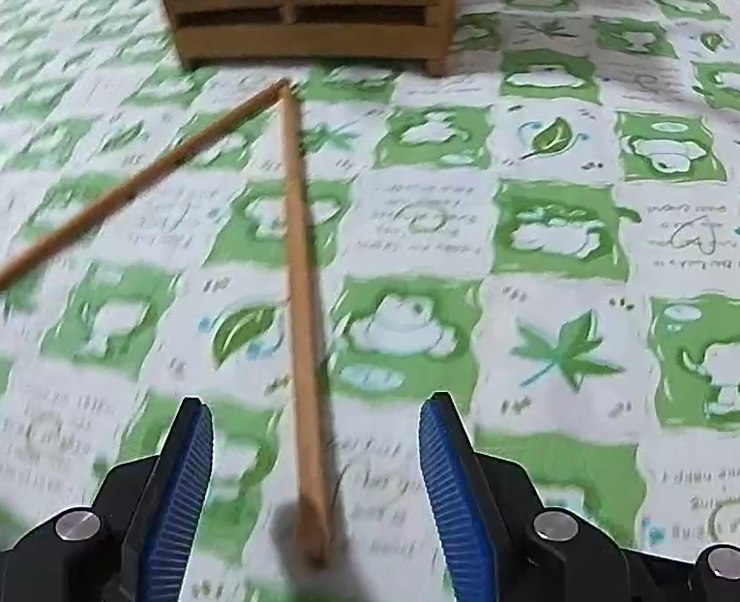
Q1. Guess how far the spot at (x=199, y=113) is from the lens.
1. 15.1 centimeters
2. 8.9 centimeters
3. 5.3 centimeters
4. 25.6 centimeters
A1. 4

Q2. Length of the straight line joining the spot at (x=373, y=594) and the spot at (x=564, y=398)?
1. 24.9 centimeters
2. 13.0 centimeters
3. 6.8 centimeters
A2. 3

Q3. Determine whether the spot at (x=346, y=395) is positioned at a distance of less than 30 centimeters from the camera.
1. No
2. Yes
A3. 2

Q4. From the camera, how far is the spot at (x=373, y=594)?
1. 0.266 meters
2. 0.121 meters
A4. 2

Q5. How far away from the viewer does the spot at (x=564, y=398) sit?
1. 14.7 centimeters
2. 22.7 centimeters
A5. 1

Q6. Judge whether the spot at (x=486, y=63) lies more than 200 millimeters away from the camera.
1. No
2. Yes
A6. 2

